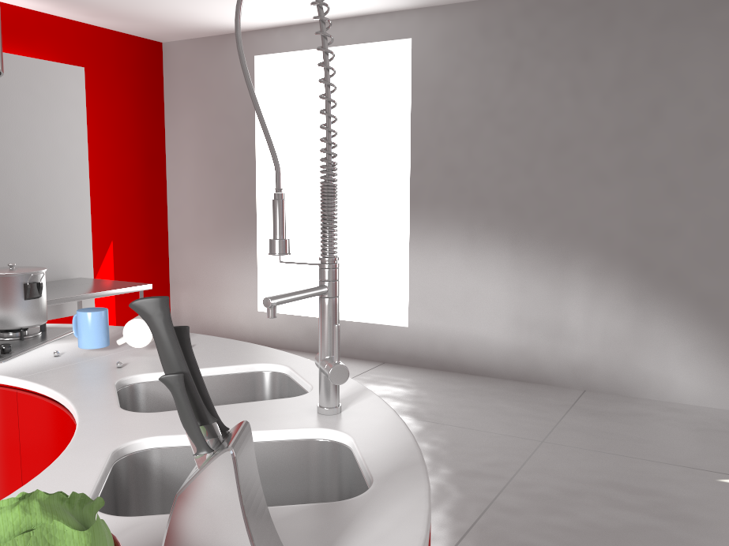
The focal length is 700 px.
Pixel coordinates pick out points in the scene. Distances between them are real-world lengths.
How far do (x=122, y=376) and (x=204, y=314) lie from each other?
15.3ft

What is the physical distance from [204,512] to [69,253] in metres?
4.78

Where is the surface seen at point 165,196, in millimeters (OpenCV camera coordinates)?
(-1786, -690, 6269)

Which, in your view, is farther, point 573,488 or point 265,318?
point 265,318

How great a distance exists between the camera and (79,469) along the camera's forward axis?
110 centimetres

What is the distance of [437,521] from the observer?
2.81 metres

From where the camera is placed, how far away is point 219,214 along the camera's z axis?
6020mm

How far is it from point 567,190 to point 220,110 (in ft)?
9.74

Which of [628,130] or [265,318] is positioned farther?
[265,318]

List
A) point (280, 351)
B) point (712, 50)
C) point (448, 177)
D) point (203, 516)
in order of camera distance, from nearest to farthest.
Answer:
point (203, 516), point (280, 351), point (712, 50), point (448, 177)

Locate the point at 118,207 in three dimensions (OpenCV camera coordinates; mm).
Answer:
(-2044, -548, 5811)

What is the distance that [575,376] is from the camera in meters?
4.70

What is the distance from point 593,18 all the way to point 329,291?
379 cm

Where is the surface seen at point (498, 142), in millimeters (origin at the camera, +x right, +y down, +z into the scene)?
(915, -890, 4790)

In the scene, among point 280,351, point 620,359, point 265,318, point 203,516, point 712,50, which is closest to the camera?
point 203,516

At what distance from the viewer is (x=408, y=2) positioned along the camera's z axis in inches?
190

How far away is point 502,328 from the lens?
16.1 feet

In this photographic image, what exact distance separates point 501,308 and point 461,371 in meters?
0.56

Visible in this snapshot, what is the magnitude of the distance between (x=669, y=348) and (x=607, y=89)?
65.7 inches

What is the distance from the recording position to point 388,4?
16.0 feet

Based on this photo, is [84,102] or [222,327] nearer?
[84,102]

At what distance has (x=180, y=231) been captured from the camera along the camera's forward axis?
246 inches

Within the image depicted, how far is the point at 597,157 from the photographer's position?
449 cm
